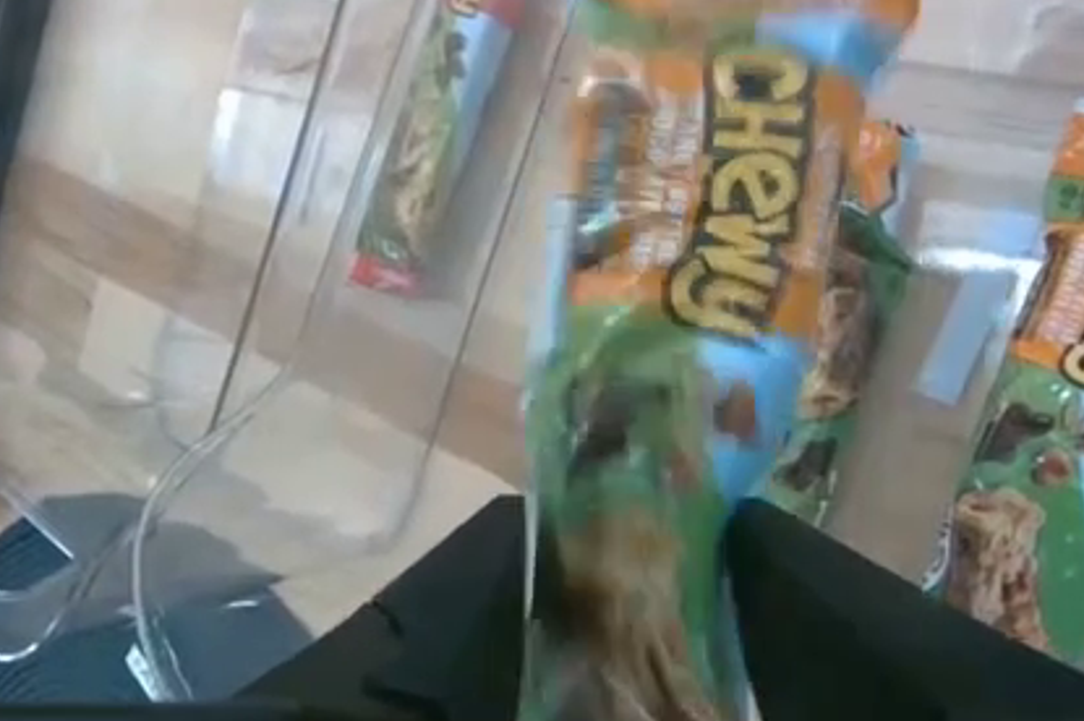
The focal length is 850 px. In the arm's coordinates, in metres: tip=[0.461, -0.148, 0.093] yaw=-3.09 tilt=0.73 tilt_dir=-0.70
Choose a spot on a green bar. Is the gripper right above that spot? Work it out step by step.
Green bar: pixel (630, 594)
Going straight down, the gripper lands at: (633, 527)
Offset right in the picture ≈ 0.007 m
Offset up in the picture ≈ -0.006 m
Picture right, in the arm's axes = (cos(yaw), sin(yaw)) = (cos(-3.09), sin(-3.09)) = (-0.999, -0.052)
Picture up, in the arm's axes = (-sin(yaw), cos(yaw)) = (0.052, -0.999)
Move = offset right × picture right + offset up × picture up = 0.007 × (-0.999, -0.052) + (-0.006) × (0.052, -0.999) = (-0.007, 0.006) m
Goal = tip + move = (0.461, -0.148) + (-0.007, 0.006) = (0.454, -0.142) m
Distance to move = √((-0.007)² + 0.006²) = 0.009 m
Lined up (within 0.02 m)? 0.009 < 0.02, so yes
